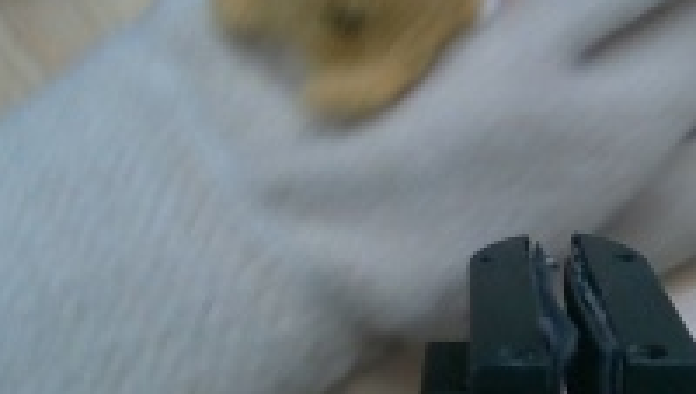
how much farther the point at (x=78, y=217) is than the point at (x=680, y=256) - 1.3 inches
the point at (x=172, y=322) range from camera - 5.1 inches
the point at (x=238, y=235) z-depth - 5.3 inches
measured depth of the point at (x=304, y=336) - 5.0 inches
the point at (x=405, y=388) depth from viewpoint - 4.9 inches
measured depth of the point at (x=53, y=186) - 5.7 inches
